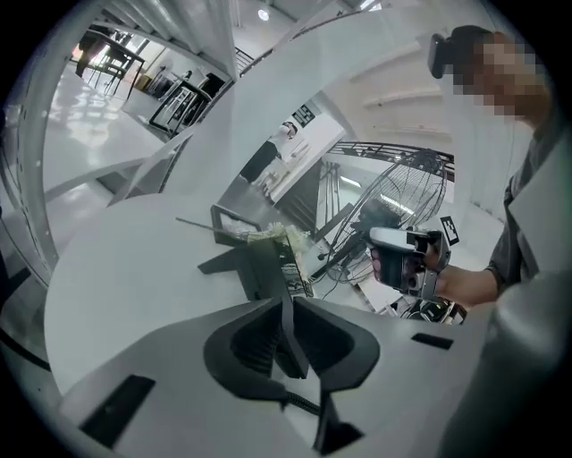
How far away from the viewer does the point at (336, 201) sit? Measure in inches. 136.8 inches.
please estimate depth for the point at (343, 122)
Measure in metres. 4.119 metres.
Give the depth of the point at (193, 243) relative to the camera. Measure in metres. 0.190 metres.
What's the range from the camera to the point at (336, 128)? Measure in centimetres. 221.3 centimetres.
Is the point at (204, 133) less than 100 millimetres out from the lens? No.
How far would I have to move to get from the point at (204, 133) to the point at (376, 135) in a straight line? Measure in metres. 5.846 metres.
